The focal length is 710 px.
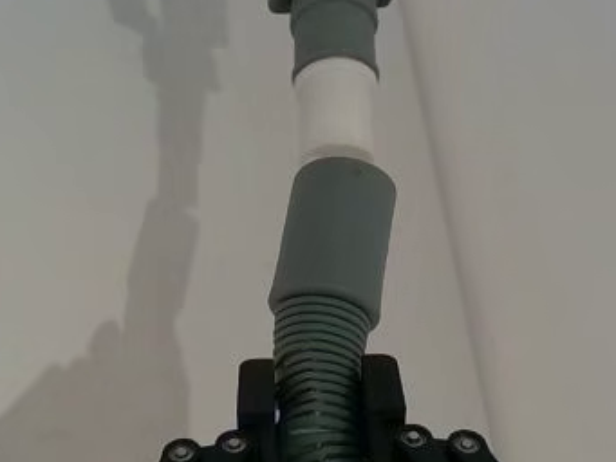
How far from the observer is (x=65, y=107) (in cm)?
28.4

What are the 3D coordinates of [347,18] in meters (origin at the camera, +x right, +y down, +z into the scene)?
(0.011, -0.060, 0.209)

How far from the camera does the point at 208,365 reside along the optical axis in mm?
288

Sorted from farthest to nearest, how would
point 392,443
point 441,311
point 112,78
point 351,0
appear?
point 441,311
point 112,78
point 351,0
point 392,443

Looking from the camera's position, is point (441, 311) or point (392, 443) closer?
point (392, 443)

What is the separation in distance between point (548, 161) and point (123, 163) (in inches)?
14.18

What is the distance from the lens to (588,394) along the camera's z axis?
0.50m

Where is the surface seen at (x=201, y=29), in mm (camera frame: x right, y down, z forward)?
(-51, -95, 350)

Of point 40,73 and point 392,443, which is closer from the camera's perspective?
point 392,443

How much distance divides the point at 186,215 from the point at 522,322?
0.33 m

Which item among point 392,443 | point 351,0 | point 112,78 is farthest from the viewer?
point 112,78

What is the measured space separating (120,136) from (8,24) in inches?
2.29

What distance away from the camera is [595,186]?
20.40 inches

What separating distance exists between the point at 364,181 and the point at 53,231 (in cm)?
13.6

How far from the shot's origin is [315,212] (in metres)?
0.18

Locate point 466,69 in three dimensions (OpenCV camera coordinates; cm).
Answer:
(12.8, -12.9, 59.3)

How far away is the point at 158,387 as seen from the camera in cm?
26.9

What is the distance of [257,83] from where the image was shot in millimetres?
364

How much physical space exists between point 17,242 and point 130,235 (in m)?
0.05

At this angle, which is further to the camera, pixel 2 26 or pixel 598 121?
pixel 598 121

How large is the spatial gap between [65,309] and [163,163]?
0.08 metres

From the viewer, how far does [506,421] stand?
530 millimetres

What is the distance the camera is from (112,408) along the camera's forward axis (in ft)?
0.83
